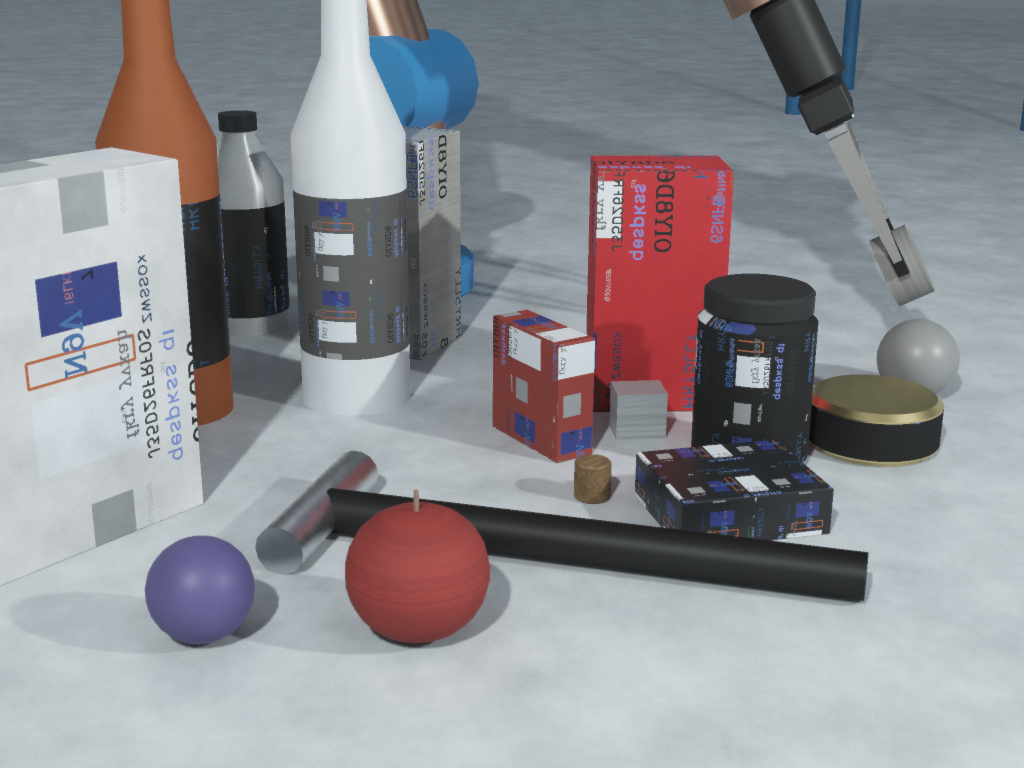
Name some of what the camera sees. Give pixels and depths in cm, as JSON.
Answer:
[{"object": "hammer", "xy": [565, 539], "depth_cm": 71.2}, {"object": "ball", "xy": [199, 589], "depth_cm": 61.9}]

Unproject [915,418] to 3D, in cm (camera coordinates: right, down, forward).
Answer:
(24.9, 2.1, 84.5)

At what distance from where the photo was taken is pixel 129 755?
56.1cm

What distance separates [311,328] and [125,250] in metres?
0.223

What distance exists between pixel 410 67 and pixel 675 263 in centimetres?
33.4

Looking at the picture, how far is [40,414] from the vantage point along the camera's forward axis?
69.6 centimetres

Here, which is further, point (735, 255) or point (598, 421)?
point (735, 255)

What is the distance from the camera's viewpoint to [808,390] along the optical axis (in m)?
0.829

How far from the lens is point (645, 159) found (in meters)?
0.929

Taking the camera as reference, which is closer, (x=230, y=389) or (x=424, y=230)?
(x=230, y=389)

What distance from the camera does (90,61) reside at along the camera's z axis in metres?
3.019

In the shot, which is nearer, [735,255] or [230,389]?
[230,389]

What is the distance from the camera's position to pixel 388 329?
0.926 meters

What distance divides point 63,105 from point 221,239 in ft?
5.296

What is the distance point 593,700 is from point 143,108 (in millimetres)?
477

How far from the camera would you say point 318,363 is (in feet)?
3.053

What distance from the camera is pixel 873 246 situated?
1003 mm

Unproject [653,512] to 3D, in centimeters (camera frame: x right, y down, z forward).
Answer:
(8.1, 7.3, 78.0)
